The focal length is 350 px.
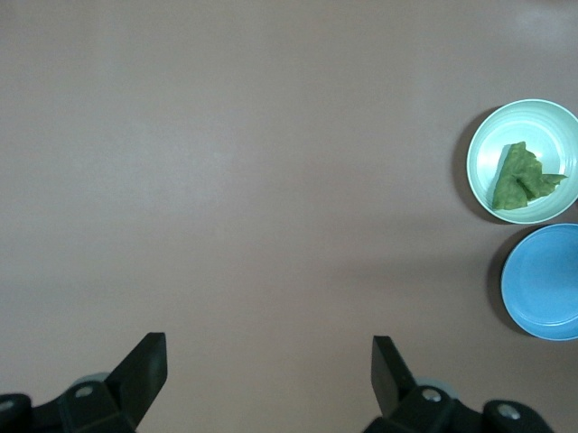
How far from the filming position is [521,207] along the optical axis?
1.885 ft

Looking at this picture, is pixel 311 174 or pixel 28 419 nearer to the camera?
pixel 28 419

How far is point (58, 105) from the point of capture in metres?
0.577

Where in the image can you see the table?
[268, 347]

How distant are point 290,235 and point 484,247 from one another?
0.332m

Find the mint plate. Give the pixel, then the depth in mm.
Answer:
(479,152), 574 mm

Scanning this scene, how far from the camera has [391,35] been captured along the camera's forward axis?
564 millimetres

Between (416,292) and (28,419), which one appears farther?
(416,292)

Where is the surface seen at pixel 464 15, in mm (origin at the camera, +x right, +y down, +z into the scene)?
(279, -331, 560)

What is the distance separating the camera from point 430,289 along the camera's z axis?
599 millimetres

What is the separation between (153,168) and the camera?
0.585 metres

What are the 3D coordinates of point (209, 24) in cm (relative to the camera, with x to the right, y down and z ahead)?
(-13.3, -31.8, 56.5)

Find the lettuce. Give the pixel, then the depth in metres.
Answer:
[518, 176], 0.560 metres

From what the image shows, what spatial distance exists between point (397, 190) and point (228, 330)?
14.82 inches

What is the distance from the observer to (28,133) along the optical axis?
58.1cm

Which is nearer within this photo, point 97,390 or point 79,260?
point 97,390

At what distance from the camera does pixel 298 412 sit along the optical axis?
618mm

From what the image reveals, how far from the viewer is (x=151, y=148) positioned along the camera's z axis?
58.2 cm

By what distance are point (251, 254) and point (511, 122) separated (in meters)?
0.483

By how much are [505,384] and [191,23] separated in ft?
2.682
